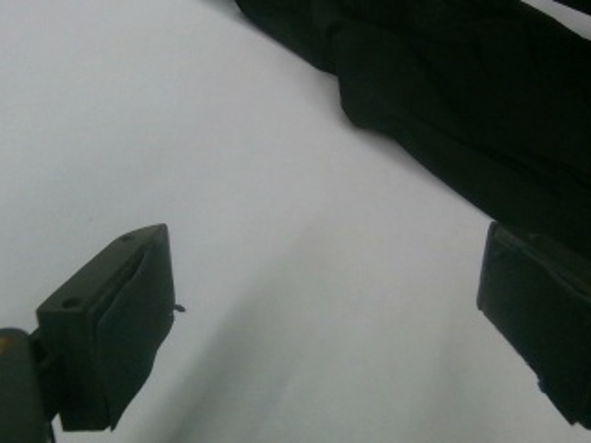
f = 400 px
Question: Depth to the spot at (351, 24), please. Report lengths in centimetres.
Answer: 26.4 centimetres from the camera.

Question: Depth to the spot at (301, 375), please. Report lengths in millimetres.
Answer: The spot at (301, 375) sits about 140 millimetres away.

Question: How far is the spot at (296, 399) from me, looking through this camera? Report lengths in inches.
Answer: I'd say 5.3 inches.

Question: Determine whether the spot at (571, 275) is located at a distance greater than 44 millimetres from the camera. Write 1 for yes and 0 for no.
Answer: 1

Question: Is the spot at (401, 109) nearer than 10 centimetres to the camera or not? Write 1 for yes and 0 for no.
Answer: 0

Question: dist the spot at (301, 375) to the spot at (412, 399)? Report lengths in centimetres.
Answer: Estimated: 4.0 centimetres.

